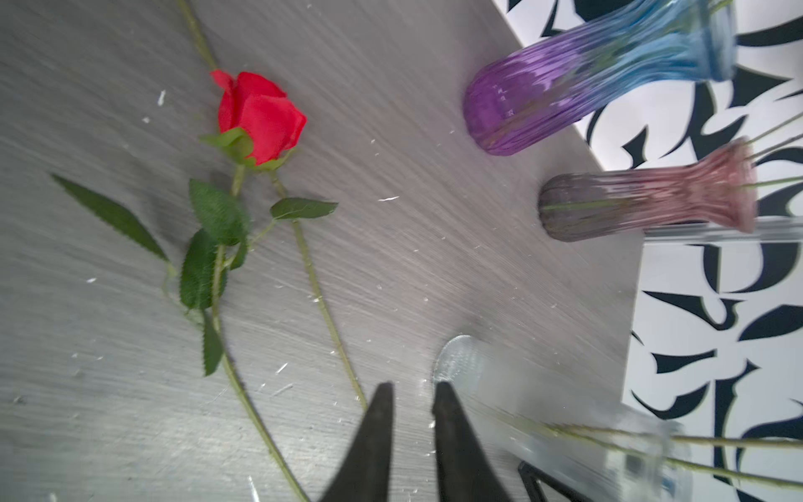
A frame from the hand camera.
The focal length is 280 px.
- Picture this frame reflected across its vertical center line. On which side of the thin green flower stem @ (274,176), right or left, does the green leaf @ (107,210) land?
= right
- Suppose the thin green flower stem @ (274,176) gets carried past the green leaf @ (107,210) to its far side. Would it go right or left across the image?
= left
